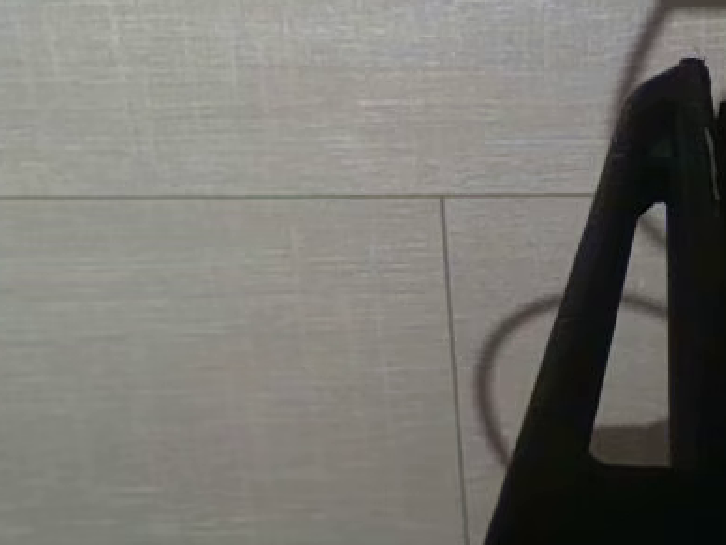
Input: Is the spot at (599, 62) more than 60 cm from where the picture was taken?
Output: no
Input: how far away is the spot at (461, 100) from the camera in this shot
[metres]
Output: approximately 0.449 m
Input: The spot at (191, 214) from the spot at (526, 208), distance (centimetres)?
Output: approximately 13.1 cm
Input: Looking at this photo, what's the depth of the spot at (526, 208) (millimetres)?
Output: approximately 464 mm
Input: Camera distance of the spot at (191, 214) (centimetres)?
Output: approximately 49.5 cm
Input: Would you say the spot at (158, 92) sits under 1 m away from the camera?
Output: yes
